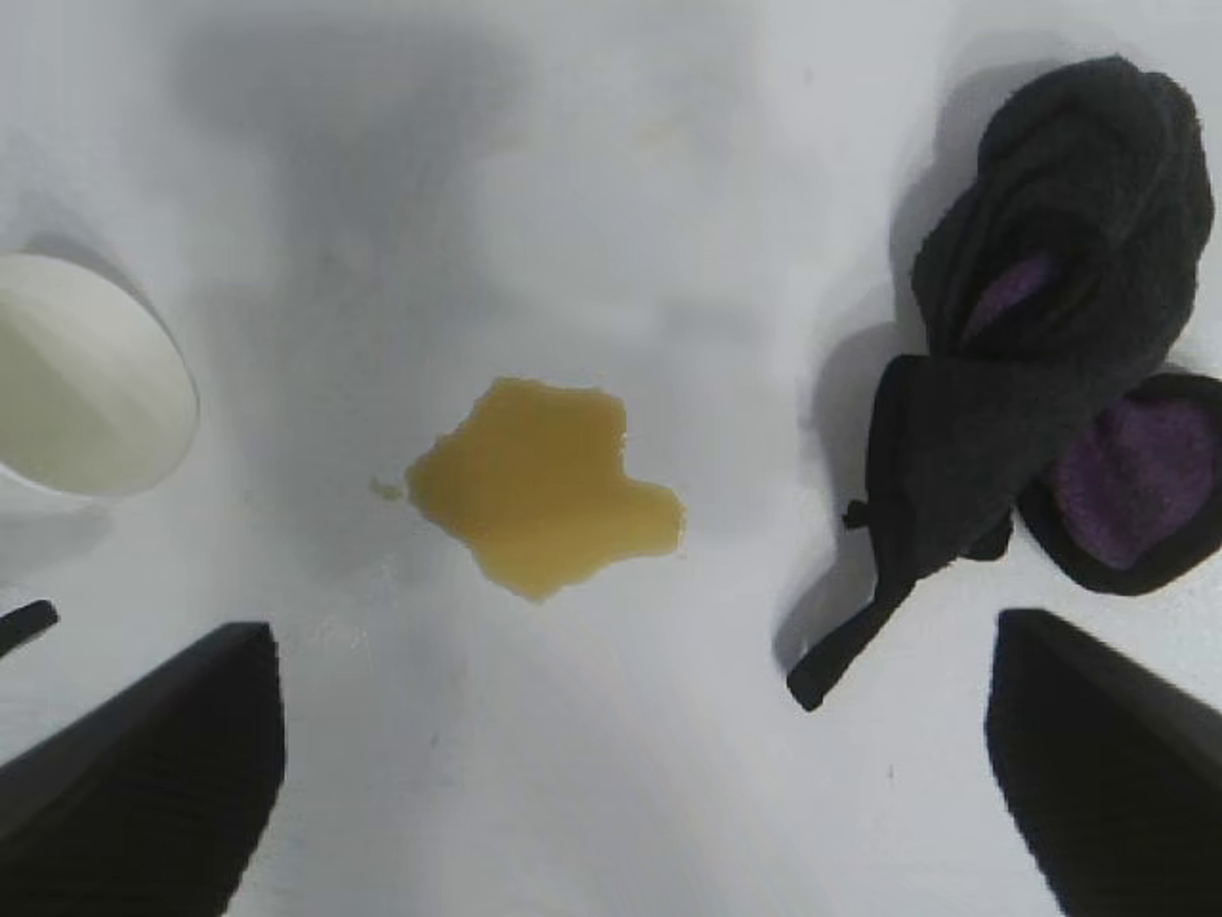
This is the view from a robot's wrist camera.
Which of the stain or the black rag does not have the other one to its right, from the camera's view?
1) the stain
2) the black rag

2

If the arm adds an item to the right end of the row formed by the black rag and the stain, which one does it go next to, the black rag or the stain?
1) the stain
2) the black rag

2

